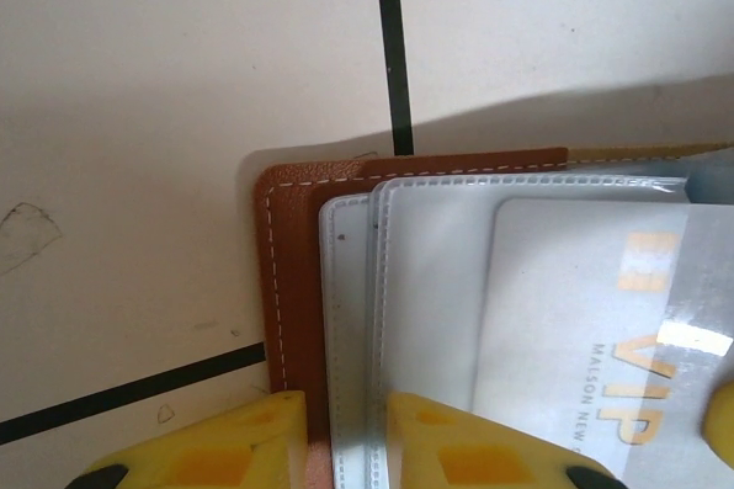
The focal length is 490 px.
What planar nudge makes the fingers point straight at the brown leather at pixel column 292, row 191? A rough figure will do.
=> For the TCP to aim directly at the brown leather at pixel column 292, row 191, the required in-plane correction is 1cm to the left and 4cm up.
